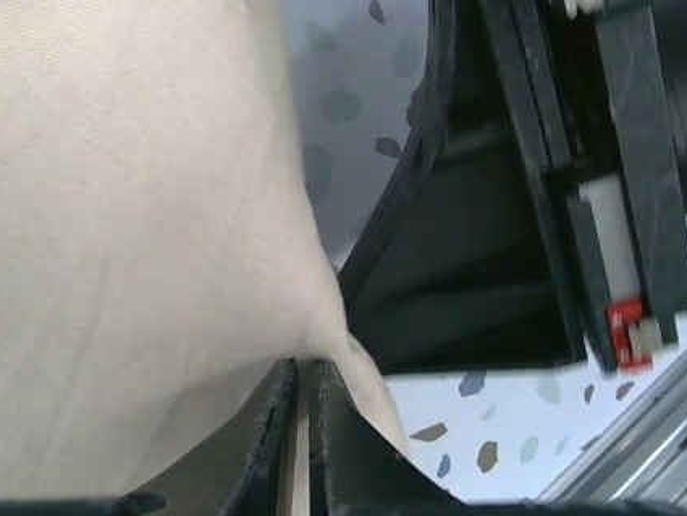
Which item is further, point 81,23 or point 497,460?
point 497,460

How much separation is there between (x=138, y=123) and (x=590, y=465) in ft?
0.968

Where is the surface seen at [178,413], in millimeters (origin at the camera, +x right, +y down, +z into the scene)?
(-38, 36, 146)

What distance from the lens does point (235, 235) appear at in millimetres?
141

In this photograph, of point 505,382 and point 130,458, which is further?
point 505,382

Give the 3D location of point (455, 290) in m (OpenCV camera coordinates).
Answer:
(0.029, 0.008, 0.161)

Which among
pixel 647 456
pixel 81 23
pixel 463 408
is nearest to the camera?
pixel 81 23

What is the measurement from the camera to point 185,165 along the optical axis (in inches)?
5.29

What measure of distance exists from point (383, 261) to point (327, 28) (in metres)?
0.098

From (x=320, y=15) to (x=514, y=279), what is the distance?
116mm

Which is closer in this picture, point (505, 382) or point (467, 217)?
point (467, 217)

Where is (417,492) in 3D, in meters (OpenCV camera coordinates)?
(0.009, 0.028, 0.076)

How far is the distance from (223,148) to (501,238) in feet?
0.230

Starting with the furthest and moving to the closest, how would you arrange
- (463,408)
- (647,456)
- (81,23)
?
(647,456) → (463,408) → (81,23)

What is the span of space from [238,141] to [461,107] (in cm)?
4.9

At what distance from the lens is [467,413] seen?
0.929 ft

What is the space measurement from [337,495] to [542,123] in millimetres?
89

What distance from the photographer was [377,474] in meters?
0.082

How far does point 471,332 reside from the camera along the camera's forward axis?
0.168 metres

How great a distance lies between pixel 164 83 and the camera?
0.426ft

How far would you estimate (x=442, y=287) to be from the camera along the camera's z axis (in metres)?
0.163

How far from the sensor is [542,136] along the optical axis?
0.431ft

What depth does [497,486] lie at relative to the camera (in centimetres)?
30.1
